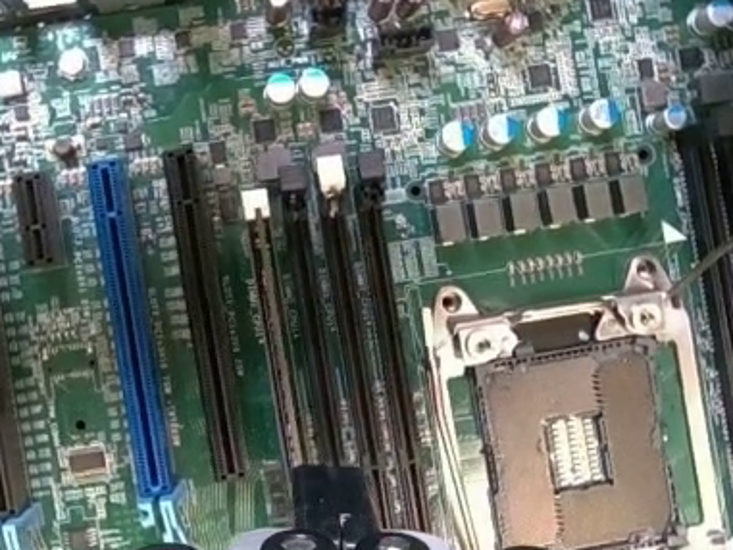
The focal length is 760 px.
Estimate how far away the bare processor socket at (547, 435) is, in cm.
21.5
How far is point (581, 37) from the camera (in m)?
0.213
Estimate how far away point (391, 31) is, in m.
0.201
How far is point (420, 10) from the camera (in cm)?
21.1
